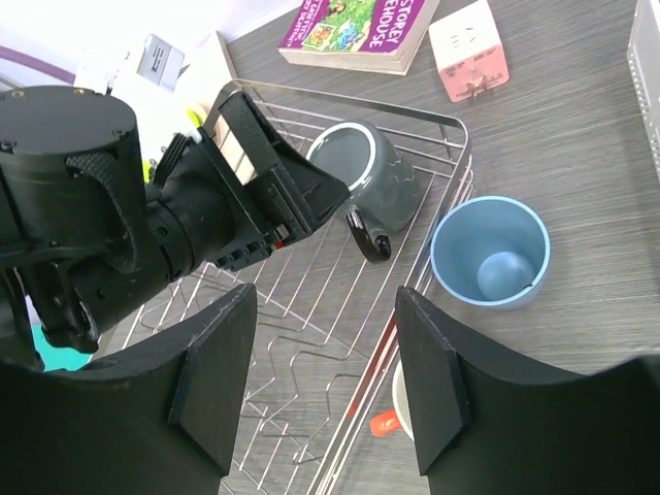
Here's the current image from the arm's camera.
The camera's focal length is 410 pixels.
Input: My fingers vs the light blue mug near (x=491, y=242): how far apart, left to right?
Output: right 142 millimeters
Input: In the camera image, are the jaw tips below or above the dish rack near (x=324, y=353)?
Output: above
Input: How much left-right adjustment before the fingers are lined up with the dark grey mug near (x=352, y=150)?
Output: right 19 millimeters
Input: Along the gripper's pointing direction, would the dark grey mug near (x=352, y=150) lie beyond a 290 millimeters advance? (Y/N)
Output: N
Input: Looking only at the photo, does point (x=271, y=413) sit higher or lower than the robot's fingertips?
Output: lower
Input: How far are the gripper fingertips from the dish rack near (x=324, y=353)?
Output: about 299 millimeters
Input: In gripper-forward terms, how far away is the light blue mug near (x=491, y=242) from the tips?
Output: about 148 millimeters
